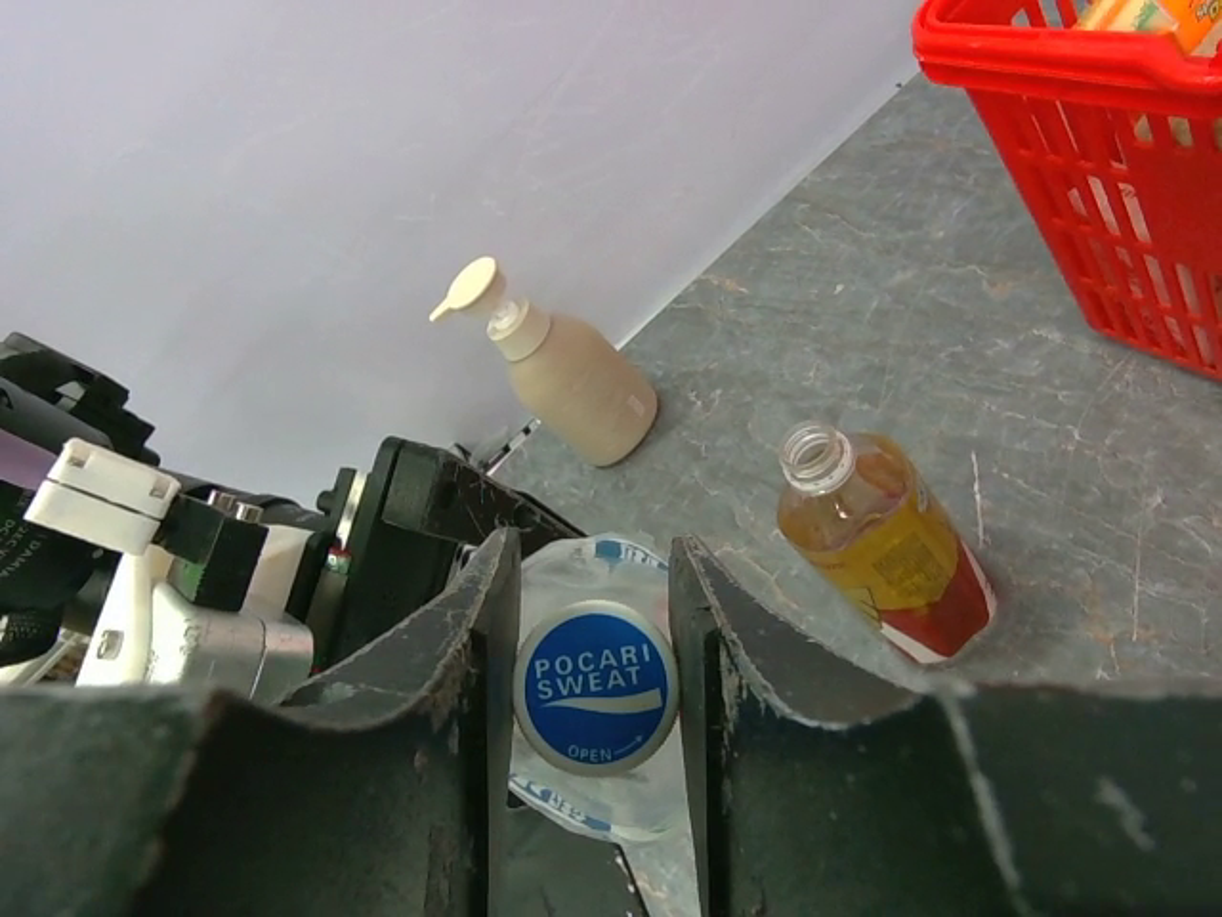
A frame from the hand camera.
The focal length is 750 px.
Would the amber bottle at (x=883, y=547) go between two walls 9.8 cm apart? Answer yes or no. yes
